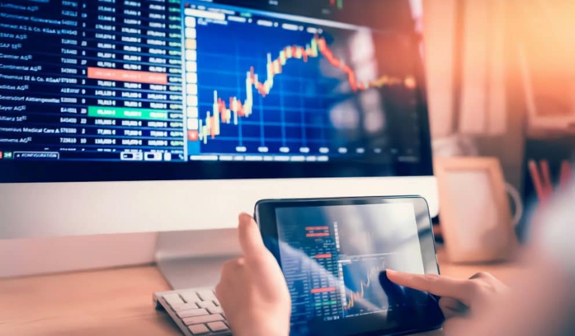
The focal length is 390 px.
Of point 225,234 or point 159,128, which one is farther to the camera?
point 225,234

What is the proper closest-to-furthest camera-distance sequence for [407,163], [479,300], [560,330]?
[560,330], [479,300], [407,163]

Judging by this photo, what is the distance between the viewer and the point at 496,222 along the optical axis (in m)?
0.84

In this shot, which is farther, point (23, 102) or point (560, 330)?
point (23, 102)

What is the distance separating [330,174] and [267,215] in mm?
244

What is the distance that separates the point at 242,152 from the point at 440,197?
0.46 meters

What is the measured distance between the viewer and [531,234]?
95 centimetres

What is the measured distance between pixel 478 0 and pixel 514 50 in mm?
183

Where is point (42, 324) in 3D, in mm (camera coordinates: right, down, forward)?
(-276, 177, 444)

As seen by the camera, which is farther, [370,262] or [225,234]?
[225,234]

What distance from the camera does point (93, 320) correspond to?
458mm

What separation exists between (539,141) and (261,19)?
88cm

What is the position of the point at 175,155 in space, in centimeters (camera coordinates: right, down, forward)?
(-16, -2, 55)

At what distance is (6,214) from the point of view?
461 mm

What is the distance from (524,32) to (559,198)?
19.6 inches

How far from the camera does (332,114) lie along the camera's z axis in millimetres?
672

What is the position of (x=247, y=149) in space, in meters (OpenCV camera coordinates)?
(-0.06, -0.03, 0.60)

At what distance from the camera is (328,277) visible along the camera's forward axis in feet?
1.41

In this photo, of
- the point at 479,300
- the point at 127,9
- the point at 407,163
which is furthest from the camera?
the point at 407,163

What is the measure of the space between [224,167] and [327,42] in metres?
0.29

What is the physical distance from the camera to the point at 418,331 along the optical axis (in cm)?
45

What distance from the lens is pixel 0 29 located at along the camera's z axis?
47 cm

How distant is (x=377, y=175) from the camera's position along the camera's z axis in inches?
27.3
